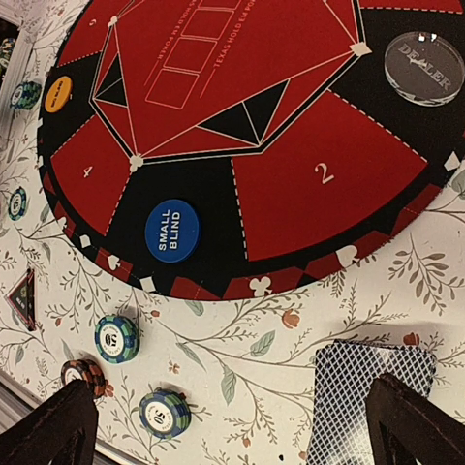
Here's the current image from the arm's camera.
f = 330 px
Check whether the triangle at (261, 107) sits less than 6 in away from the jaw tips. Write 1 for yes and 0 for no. 0
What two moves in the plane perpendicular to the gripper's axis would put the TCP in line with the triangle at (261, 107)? right: 1.0 in; up: 2.8 in
